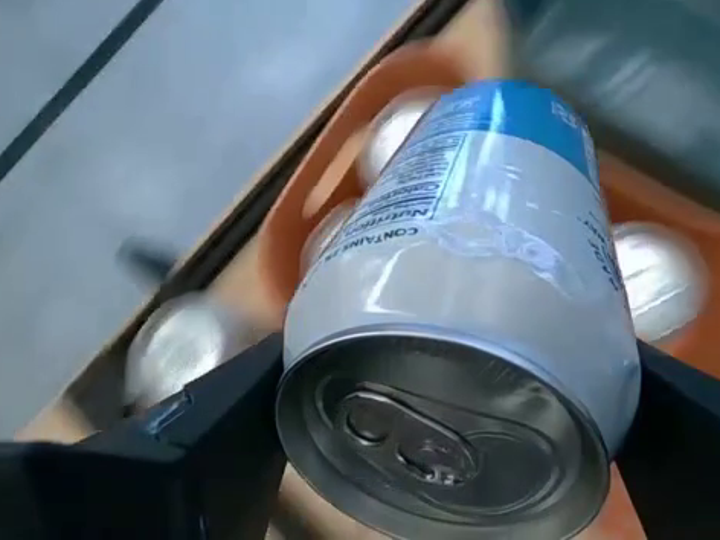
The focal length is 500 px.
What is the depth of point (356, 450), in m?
0.085
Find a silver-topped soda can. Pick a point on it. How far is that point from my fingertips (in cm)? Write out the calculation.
Where the fingertips would meet: pixel (430, 356), depth ≈ 11.0 cm
Silver-topped soda can: pixel (456, 408), depth ≈ 7.4 cm
Forward = object depth − fingertip depth = 7.4 − 11.0 = -3.6 cm
Right of the fingertips ≈ 0.1 cm
Down from the fingertips ≈ 0.1 cm
Total distance = √(forward² + right² + down²) = √((-3.6)² + 0.1² + 0.1²) = 3.6 cm
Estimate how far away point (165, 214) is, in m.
1.415
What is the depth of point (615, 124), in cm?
35.1
